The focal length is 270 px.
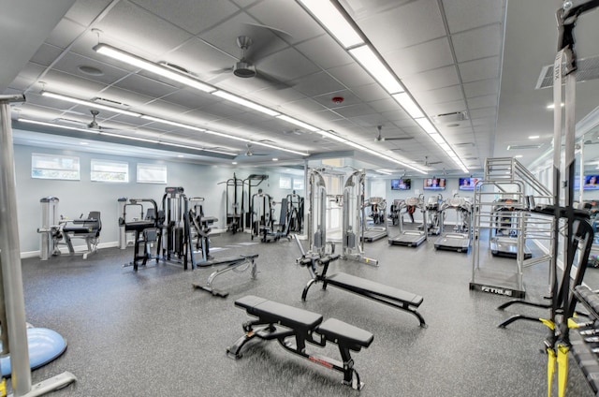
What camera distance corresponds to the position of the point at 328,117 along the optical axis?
17.8 ft

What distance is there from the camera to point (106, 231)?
8.10 metres

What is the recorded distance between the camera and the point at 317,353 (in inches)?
99.0

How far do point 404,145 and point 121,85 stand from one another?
6.96 metres

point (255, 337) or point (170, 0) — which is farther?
point (255, 337)

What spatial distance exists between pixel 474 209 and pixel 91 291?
618 centimetres

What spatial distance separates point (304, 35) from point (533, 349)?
3777 millimetres

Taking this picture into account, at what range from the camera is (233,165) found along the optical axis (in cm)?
1113

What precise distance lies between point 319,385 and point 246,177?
35.6ft

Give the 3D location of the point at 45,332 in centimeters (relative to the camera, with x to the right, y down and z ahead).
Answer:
(-252, 133, 272)

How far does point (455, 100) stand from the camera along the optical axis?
14.4 ft

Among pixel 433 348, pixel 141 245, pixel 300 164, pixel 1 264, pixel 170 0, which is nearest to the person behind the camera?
pixel 1 264

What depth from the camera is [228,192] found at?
1161cm

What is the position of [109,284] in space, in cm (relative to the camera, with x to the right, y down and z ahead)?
(-320, 144, 463)

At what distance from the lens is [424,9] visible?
2326 millimetres

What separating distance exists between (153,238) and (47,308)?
244 cm

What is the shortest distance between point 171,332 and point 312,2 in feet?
11.3

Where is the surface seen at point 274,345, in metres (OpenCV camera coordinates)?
(-0.25, 1.46, 2.73)

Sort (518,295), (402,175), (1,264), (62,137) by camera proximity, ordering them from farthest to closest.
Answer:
(402,175)
(62,137)
(518,295)
(1,264)

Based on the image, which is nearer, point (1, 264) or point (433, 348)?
point (1, 264)

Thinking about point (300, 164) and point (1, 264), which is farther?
point (300, 164)

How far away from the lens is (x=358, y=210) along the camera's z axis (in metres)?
6.54

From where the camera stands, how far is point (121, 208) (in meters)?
8.30
